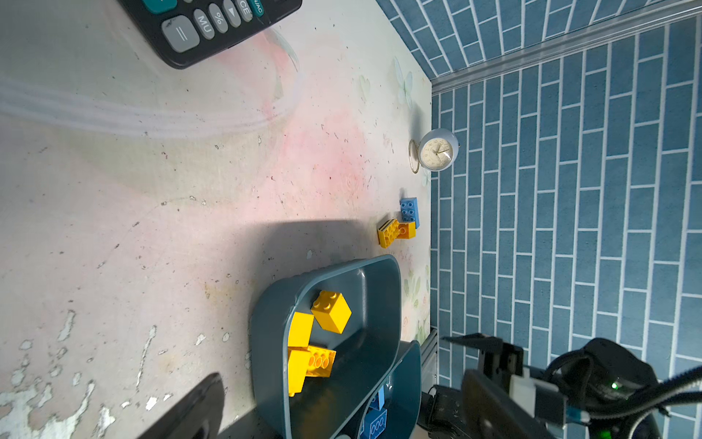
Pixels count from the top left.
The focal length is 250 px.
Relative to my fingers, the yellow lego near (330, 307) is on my left.
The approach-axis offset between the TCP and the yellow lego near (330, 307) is 18 cm.
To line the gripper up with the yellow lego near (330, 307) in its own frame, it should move 1 cm to the left and 12 cm down.
